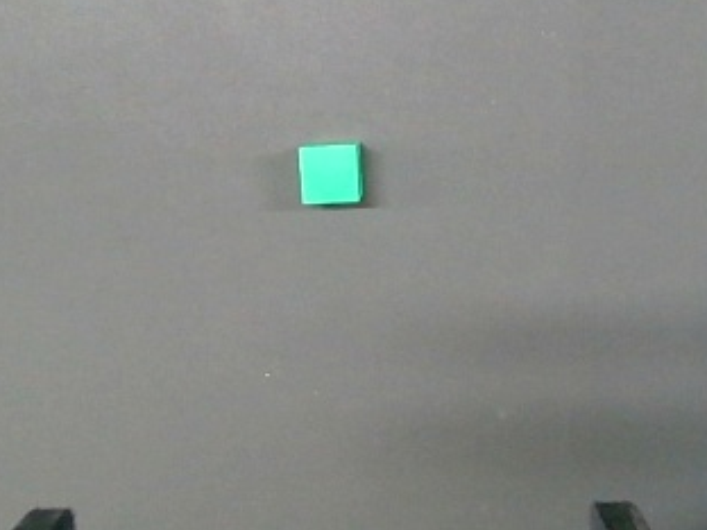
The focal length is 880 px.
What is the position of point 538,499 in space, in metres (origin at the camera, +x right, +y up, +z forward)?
(0.125, -0.159, 0.595)

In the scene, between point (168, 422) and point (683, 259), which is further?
point (168, 422)

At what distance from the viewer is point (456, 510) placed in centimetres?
60.1

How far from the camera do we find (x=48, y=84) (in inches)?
22.47

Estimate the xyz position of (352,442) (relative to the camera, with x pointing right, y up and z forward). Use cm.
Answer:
(0.0, -12.0, 59.8)

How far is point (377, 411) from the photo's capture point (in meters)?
0.593

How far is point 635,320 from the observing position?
56.9 cm

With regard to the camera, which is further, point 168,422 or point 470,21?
point 168,422

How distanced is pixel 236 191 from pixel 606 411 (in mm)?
284

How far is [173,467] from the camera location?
0.610 m

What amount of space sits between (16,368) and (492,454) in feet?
1.071

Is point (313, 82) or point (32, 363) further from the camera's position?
point (32, 363)

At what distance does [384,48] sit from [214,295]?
0.642 feet

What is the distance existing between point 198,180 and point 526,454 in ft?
0.932

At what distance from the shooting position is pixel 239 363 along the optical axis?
0.594m

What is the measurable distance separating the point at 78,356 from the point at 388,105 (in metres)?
0.267

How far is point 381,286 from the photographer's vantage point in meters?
0.578

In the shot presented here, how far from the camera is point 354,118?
561 millimetres

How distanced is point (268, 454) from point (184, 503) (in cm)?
6.9

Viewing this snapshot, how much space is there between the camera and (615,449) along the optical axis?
585 millimetres

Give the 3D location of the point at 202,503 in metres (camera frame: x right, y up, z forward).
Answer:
(-0.103, -0.164, 0.613)
